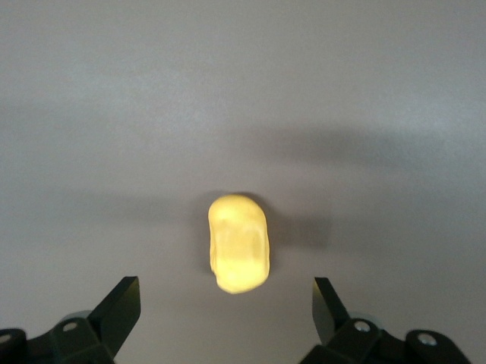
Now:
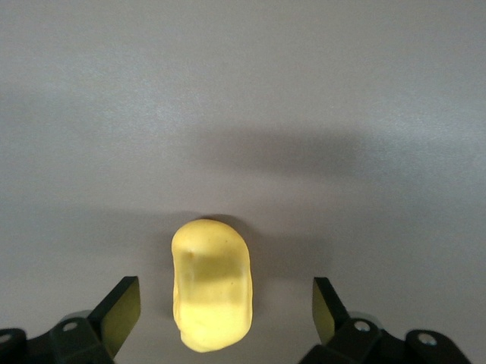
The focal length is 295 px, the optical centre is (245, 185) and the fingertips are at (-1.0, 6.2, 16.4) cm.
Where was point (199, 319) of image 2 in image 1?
[231, 265]
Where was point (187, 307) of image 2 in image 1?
[221, 259]
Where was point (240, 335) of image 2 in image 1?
[261, 281]
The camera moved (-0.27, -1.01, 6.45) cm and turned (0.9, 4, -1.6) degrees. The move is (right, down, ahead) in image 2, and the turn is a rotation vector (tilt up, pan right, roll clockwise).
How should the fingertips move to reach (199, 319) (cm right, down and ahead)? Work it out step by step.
In image 1: (231, 265)
Lens distortion: small
Without the rotation = (231, 265) rotated by (-0.9, -4, 1.6) degrees = (208, 270)
Parallax in y = 270 - 319 = -49 px
Pixels from centre = 270 - 185 = 85 px
Depth = (focal length × move down - pixels from centre × move ahead) / parallax = (295 × (-1.01) - 85 × 6.45) / (-49) = (-297.95 - 548.25) / (-49) = -846.2 / (-49) = 17.3 cm
Right of the camera = (x - centre x) × depth / focal length = (199 - 245) × 17.3 / 295 = -2.7 cm
Down from the camera = (y - centre y) × depth / focal length = (319 - 185) × 17.3 / 295 = 7.9 cm
From the fingertips = (right, down, depth) - fingertips = (-2.7, 7.9, 17.3) - (-1.0, 6.2, 16.4) = (-1.7, 1.7, 0.9) cm
Between the fingers? maybe
